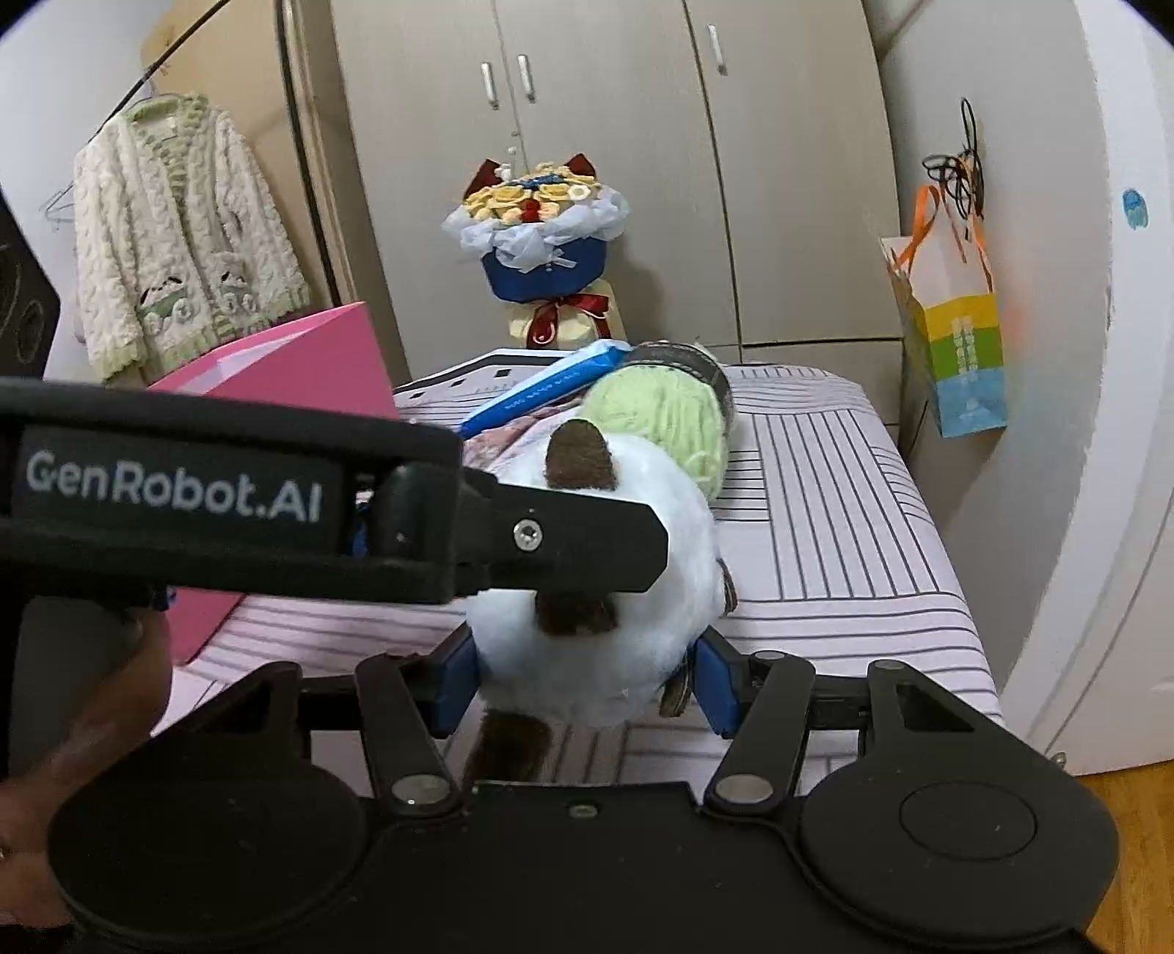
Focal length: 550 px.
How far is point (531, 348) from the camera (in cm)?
84.5
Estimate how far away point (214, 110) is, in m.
0.80
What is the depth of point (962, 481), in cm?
73.4
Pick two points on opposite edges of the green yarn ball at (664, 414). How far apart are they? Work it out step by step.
Real size: about 7.1 cm
Opposite edges: (605, 376), (727, 454)
Size in the image = sqrt((727 - 605)^2 + (454 - 376)^2) = 145 px
